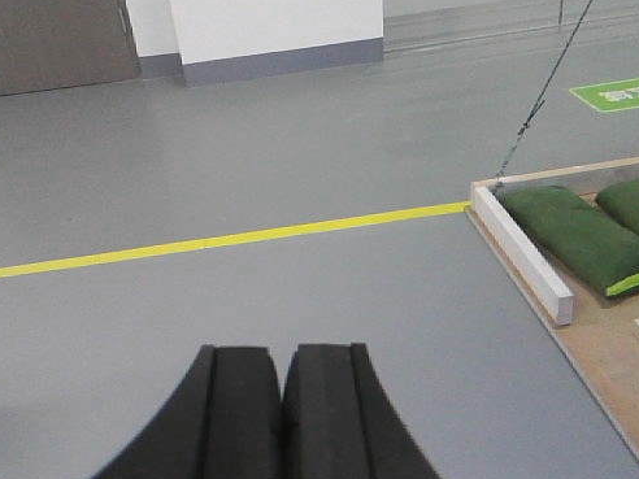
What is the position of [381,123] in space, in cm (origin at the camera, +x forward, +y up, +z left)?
(242.7, 43.6, -23.1)

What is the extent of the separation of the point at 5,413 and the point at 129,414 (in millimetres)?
275

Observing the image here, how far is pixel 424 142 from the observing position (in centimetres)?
225.7

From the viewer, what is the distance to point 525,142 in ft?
7.220

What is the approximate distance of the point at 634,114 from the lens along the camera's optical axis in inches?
90.11

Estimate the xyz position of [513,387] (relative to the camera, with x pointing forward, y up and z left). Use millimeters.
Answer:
(1281, -286, -374)

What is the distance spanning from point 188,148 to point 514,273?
135.0 cm

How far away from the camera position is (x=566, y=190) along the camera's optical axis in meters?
1.728

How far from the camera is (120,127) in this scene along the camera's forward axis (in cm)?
266.6

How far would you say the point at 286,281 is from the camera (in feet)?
5.394

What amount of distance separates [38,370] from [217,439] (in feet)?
4.926

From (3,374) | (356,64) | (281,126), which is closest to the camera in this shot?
(3,374)

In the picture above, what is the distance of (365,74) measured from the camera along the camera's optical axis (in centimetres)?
290.0

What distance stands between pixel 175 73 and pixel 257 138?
1.024m

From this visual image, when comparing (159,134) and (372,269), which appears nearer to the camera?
(372,269)

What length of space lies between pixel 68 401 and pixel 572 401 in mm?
1007

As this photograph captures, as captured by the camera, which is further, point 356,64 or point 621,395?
point 356,64

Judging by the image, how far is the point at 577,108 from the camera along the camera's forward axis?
238.9cm

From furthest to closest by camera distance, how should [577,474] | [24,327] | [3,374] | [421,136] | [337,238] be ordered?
[421,136] > [337,238] > [24,327] > [3,374] > [577,474]

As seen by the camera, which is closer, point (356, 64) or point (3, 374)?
point (3, 374)

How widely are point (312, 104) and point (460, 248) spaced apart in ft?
3.967

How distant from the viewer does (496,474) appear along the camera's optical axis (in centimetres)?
112.1

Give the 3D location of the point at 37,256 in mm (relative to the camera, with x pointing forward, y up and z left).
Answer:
(1865, -50, 834)
